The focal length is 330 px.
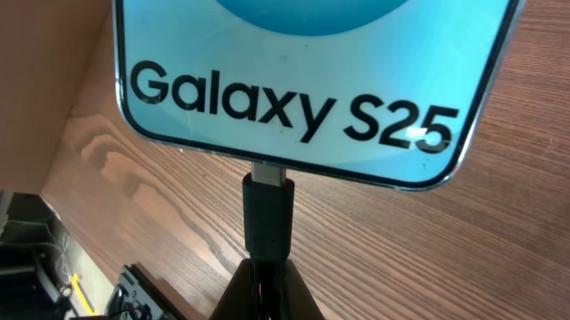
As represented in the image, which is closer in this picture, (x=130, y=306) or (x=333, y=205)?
(x=333, y=205)

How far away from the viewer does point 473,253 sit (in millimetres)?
293

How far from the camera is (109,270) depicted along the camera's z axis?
1.787 ft

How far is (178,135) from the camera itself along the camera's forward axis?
0.07 meters

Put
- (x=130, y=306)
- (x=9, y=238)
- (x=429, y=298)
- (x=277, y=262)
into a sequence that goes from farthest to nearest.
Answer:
(x=9, y=238) → (x=130, y=306) → (x=429, y=298) → (x=277, y=262)

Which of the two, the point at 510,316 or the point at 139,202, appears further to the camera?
the point at 139,202

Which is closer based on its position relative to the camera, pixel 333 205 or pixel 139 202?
pixel 333 205

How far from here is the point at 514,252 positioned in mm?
279

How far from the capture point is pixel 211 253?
0.44 metres

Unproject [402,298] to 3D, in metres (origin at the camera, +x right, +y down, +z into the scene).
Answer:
(0.111, 0.131, 0.314)

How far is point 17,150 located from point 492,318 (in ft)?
2.81

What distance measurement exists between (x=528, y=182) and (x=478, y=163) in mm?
39

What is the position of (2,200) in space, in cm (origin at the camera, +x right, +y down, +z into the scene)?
(-166.8, 23.8, 182.0)

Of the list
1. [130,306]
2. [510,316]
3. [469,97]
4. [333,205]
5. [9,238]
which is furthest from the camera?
[9,238]

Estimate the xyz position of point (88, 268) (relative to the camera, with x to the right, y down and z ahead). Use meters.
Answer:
(-1.116, 0.617, 1.791)

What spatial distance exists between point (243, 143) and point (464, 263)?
0.30 m

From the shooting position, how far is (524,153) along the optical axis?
0.29 metres

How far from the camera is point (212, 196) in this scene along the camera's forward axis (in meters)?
0.46

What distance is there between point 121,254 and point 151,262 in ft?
0.25

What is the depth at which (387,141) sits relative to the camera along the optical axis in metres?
0.06

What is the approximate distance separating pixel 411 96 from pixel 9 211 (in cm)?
251.6

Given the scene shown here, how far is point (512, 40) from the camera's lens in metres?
0.31

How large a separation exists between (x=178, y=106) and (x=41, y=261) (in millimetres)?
2581
